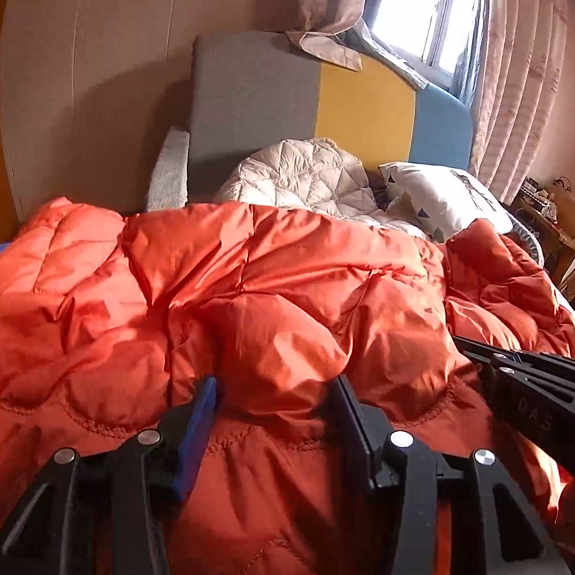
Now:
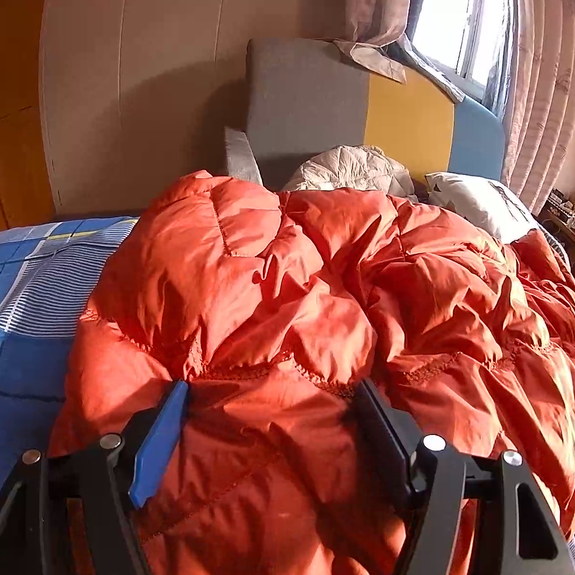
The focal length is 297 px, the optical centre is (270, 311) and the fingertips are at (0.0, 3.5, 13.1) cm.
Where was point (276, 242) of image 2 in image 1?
[88, 279]
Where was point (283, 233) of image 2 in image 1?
[101, 268]
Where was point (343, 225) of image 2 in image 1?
[168, 259]
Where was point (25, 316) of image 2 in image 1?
out of view
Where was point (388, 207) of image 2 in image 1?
[239, 229]
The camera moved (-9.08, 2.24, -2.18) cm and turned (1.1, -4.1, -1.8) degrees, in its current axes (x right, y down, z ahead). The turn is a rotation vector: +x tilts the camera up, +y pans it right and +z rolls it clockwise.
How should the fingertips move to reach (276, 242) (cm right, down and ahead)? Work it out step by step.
Same point in image 1: (88, 279)
Lens distortion: too large to triangulate
Depth ≈ 15.3 cm
Right of the camera = (x - centre x) × depth / focal length = (276 - 270) × 15.3 / 297 = 0.3 cm
Down from the camera = (y - centre y) × depth / focal length = (242 - 311) × 15.3 / 297 = -3.6 cm
Offset = (right, down, depth) - fingertips = (0.3, -3.6, 15.3) - (0.0, 3.5, 13.1) = (0.3, -7.1, 2.2) cm
Between the fingers? no
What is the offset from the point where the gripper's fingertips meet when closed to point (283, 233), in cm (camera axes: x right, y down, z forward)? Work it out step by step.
Same point in image 1: (101, 268)
Lens distortion: too large to triangulate
Depth ≈ 16.1 cm
Right of the camera = (x - centre x) × depth / focal length = (283 - 270) × 16.1 / 297 = 0.7 cm
Down from the camera = (y - centre y) × depth / focal length = (233 - 311) × 16.1 / 297 = -4.2 cm
Offset = (right, down, depth) - fingertips = (0.7, -4.2, 16.1) - (0.0, 3.5, 13.1) = (0.7, -7.7, 3.0) cm
Between the fingers? no
